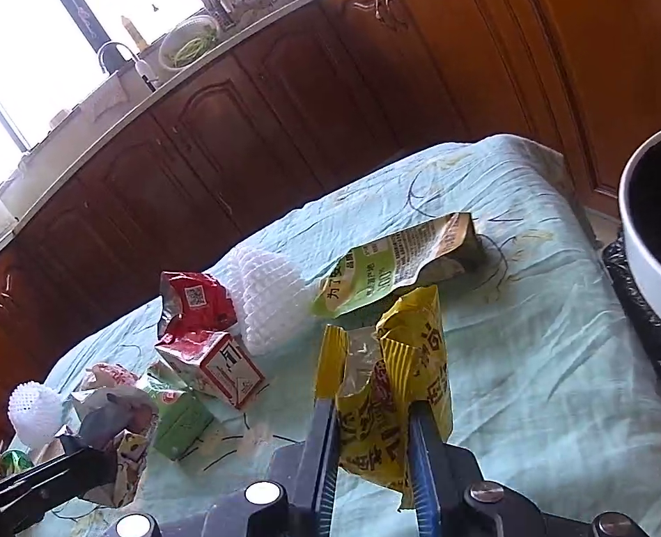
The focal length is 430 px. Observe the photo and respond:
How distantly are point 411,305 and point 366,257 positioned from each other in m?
0.166

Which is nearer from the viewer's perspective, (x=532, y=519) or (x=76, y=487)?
(x=532, y=519)

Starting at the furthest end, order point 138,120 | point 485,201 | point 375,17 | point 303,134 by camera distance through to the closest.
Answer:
point 303,134 > point 138,120 > point 375,17 > point 485,201

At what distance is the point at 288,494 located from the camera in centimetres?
7.8

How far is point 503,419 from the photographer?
0.573 feet

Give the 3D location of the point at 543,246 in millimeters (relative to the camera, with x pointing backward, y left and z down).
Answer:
(-233, -126, -14)

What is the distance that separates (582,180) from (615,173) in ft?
0.375

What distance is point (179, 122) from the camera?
1401 millimetres

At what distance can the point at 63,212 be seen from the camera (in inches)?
53.98

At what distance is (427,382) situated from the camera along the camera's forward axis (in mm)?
111

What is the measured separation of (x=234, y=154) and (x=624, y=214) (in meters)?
1.463

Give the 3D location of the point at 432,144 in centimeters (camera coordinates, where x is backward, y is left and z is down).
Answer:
(-139.5, -34.1, -42.7)

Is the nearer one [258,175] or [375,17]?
[375,17]

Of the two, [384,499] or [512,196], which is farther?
[512,196]

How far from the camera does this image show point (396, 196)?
0.401 metres

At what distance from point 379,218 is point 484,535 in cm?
33.9

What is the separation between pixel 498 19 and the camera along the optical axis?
70.3 centimetres

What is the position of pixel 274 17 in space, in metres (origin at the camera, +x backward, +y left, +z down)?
(-1.340, 0.218, -0.899)

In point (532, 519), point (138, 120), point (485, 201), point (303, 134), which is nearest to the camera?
point (532, 519)

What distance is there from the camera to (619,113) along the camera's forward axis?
589 mm

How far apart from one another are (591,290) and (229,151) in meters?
1.457

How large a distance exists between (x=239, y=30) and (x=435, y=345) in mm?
1888

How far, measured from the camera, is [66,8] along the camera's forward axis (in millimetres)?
1594
